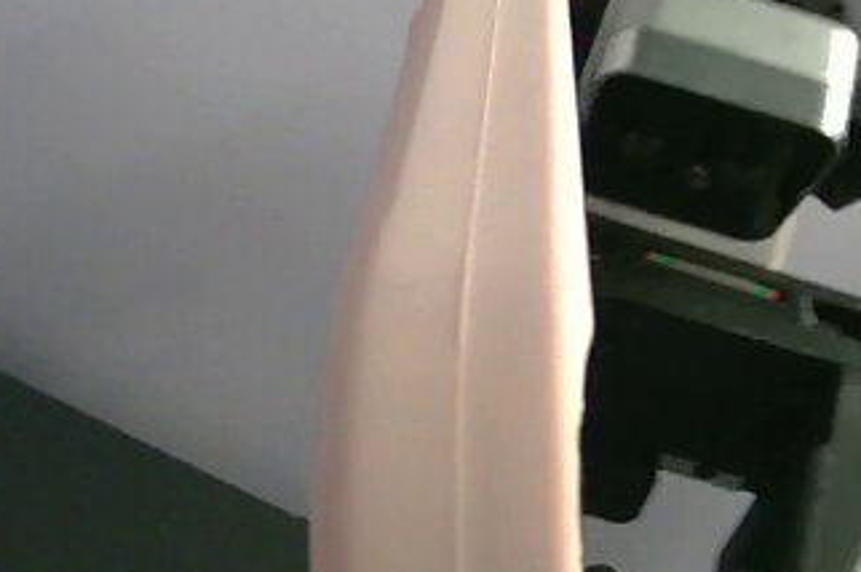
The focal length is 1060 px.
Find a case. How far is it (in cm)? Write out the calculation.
Location: (463, 412)
Edges: (322, 427), (581, 424)
Apparent size = sqrt((581 - 322)**2 + (427 - 424)**2) = 259 px
Real size ~ 1.5 cm
Distance from the camera = focal length * real size / apparent size = 1060 * 1.5 / 259 = 6.1 cm
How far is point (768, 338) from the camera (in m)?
0.211
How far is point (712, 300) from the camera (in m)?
0.216
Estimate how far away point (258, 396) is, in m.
0.732
